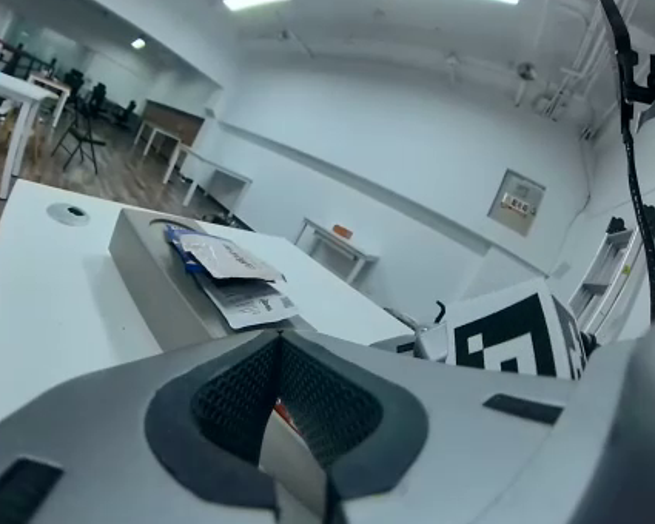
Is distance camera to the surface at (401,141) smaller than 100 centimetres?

no

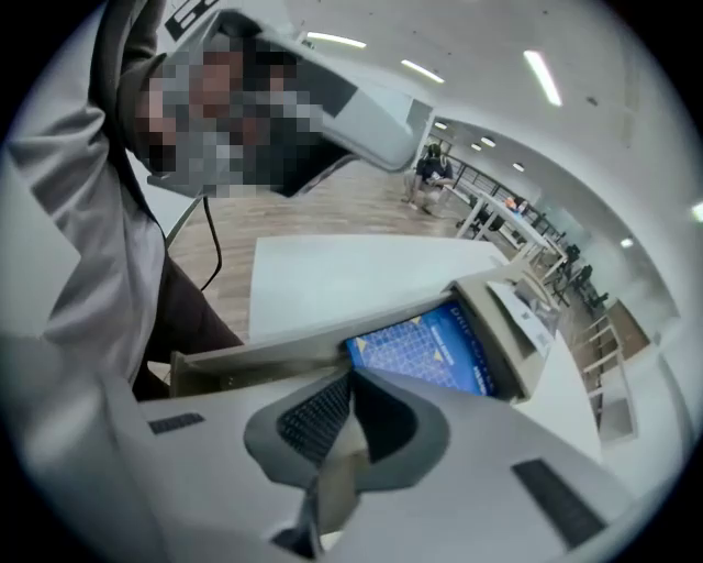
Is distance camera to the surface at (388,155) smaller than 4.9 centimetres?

no

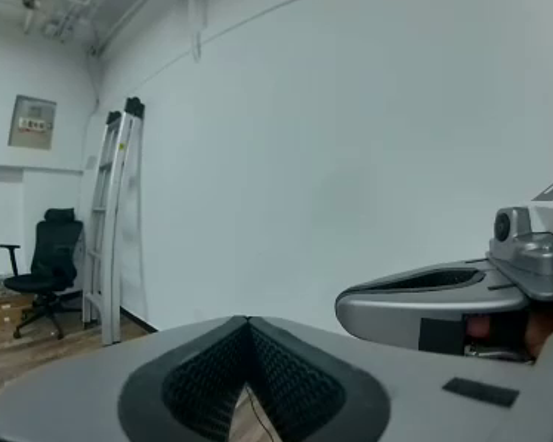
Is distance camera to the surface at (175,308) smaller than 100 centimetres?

no

